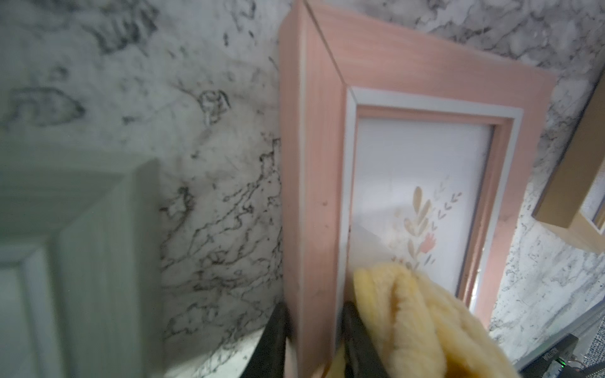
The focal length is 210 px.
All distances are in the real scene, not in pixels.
distance the spot at pixel (478, 298) to the spot at pixel (354, 83): 14.1 cm.
lens-to-spot at pixel (439, 72) distance: 7.7 cm.
camera range to the spot at pixel (244, 325): 9.2 cm.
depth reading for the spot at pixel (478, 298): 12.7 cm.
viewer distance to the spot at pixel (106, 356): 5.6 cm.
lens-to-spot at pixel (554, 20) distance: 12.4 cm.
distance from camera to the spot at pixel (262, 23): 6.5 cm.
